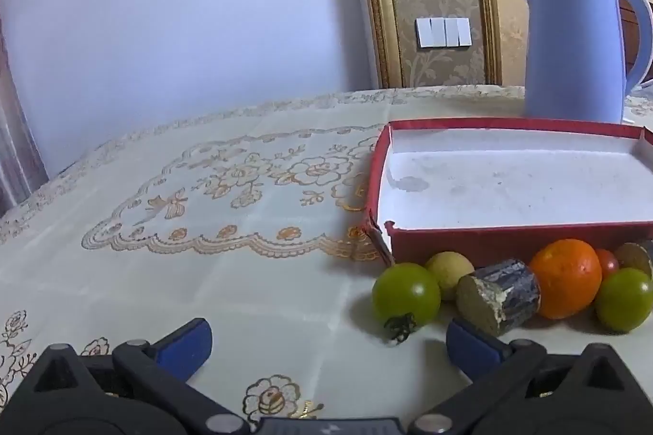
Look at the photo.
Scanning upward from the bottom edge of the image, which of the blue electric kettle or the green tomato @ (406, 293) do you hit last?
[a] the green tomato
[b] the blue electric kettle
b
When the green tomato @ (406, 293) and the small red tomato @ (608, 261) are slid together sideways, which edge of the small red tomato @ (608, 261) makes contact, left or right?
[a] left
[b] right
a
Suppose a gust pushed the green tomato @ (406, 293) leftward in the camera's view. Would that bring it nearer to the small red tomato @ (608, 261) side to side?
[a] no
[b] yes
a
If the camera faces along -z, as in OpenGL, which would have the smaller z coordinate, the green tomato @ (406, 293) or the blue electric kettle?
[a] the green tomato
[b] the blue electric kettle
b
If the robot was trying to centre the blue electric kettle, did its aim overshoot to the left?
[a] yes
[b] no
a
If the centre marker had to be moved to sit on the blue electric kettle, should the marker go right or left?
[a] left
[b] right
b
